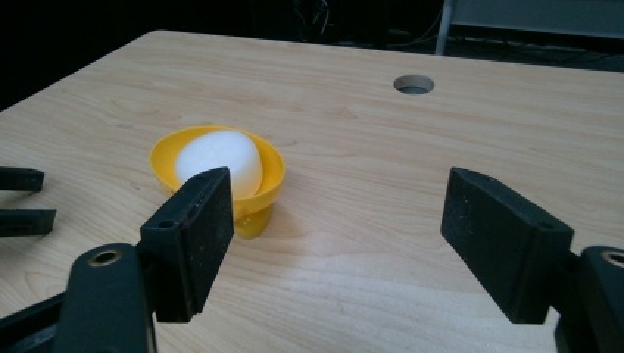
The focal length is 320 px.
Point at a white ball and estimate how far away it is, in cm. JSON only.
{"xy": [224, 149], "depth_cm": 24.7}
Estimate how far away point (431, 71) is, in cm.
42.3
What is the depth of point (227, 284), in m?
0.235
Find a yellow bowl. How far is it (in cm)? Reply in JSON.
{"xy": [252, 209], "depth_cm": 23.2}
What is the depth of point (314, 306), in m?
0.217
